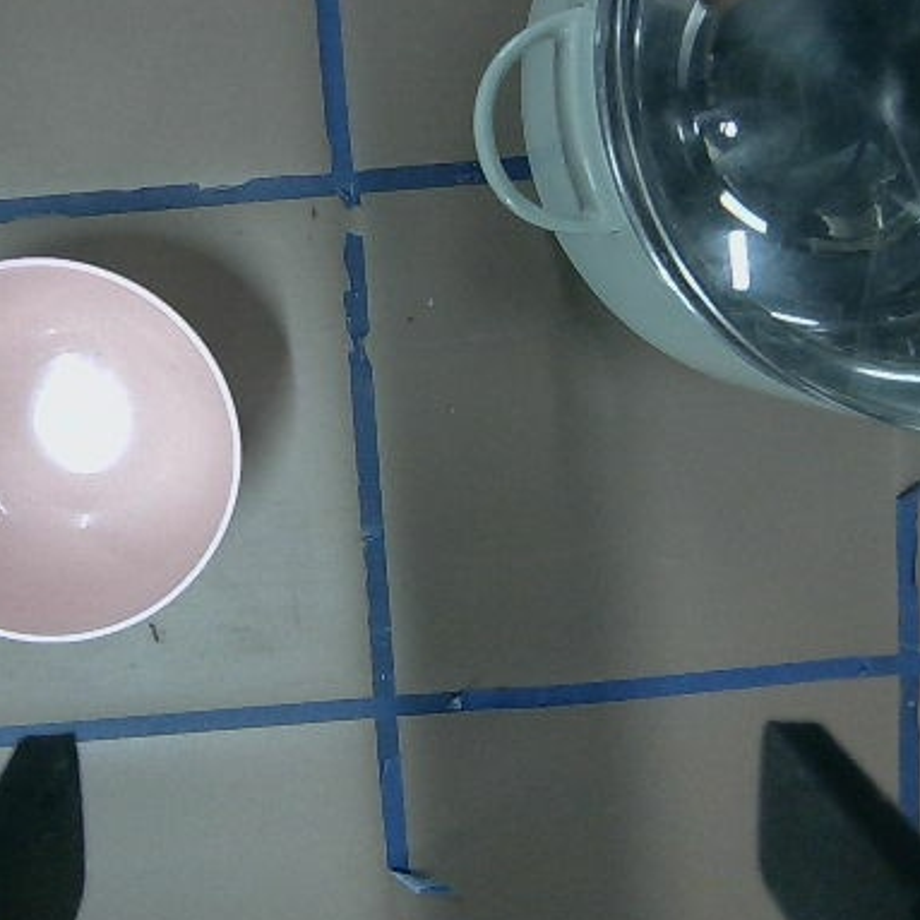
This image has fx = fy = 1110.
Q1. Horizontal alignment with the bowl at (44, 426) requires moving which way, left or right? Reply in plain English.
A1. To grasp the bowl at (44, 426), the jaws have to slide left.

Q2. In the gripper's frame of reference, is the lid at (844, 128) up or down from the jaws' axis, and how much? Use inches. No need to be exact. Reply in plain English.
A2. The up/down offset of the lid at (844, 128) from the tool axis, in the gripper frame, is 5 inches up.

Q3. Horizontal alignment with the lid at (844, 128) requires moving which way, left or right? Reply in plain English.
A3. To grasp the lid at (844, 128), the jaws have to slide right.

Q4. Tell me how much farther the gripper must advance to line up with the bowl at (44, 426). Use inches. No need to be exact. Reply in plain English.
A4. Ignoring sideways offset, the bowl at (44, 426) is ahead of the fingertips along the tool axis by 13 inches.

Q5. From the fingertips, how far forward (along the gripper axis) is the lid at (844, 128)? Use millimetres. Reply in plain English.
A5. The forward offset of the lid at (844, 128) from the gripper's fingertips along the tool axis is 287 millimetres.

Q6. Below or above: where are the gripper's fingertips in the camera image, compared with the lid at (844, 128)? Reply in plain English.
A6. In the camera image, the gripper's fingertips are below the lid at (844, 128).

